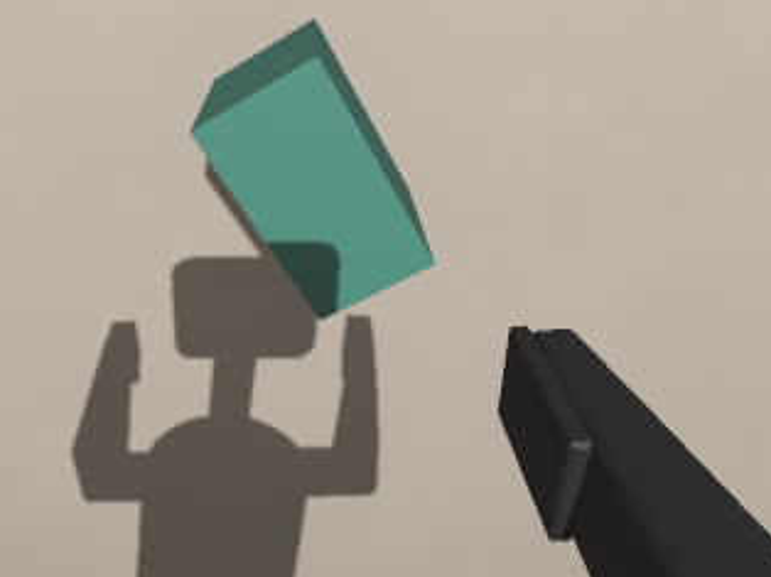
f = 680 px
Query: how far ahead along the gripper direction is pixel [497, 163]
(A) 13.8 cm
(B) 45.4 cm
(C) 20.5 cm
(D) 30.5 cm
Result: A
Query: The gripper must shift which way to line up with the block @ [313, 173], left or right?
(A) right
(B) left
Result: A
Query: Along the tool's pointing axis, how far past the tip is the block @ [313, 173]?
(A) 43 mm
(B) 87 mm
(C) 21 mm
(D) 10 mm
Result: B
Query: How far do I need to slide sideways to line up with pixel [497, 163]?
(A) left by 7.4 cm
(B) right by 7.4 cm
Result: B
